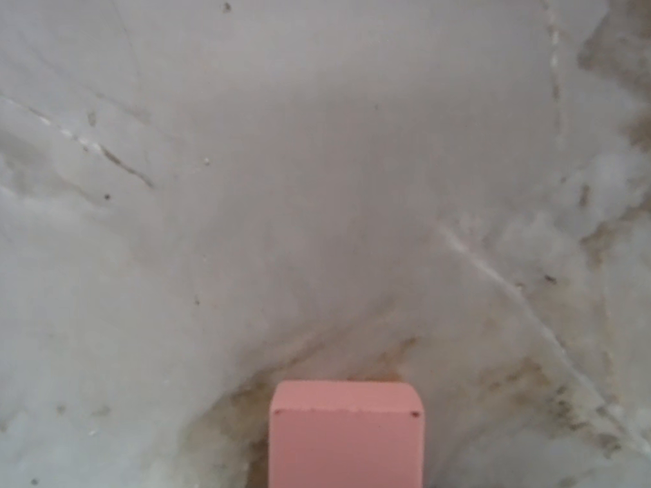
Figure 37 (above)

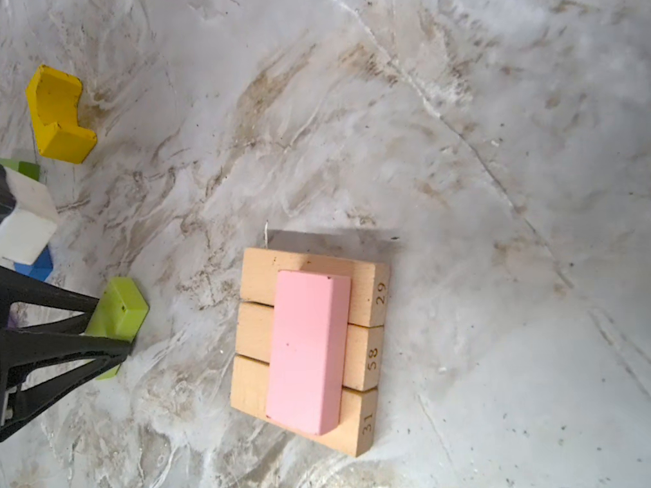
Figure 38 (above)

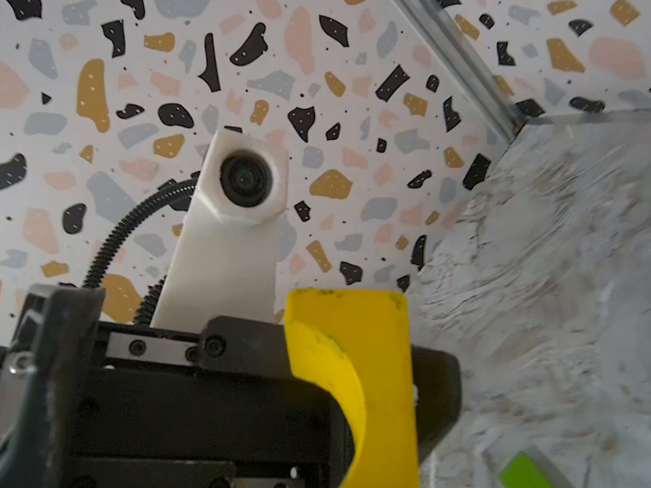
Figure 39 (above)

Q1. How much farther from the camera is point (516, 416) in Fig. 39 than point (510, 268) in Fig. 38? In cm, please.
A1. 21.7 cm

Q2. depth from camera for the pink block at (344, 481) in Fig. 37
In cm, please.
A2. 8.1 cm

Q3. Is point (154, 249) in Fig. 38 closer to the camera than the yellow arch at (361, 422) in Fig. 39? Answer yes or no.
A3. no

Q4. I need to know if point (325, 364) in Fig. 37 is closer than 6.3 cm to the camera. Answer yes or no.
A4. no

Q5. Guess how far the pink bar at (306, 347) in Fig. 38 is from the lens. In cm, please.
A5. 17.3 cm

